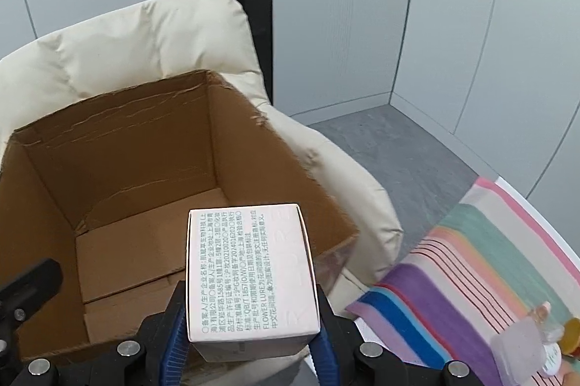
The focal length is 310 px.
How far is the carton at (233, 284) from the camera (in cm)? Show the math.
Physical span ≈ 4.3 cm
Opposite edges: (186, 287), (315, 279)
Apparent span = √((315 - 186)² + (287 - 279)²) = 129 px
Depth = focal length · physical span / apparent span = 310 · 4.3 / 129 = 10.3 cm
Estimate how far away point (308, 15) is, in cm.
93.8
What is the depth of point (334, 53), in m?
1.111
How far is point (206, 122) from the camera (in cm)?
42.0
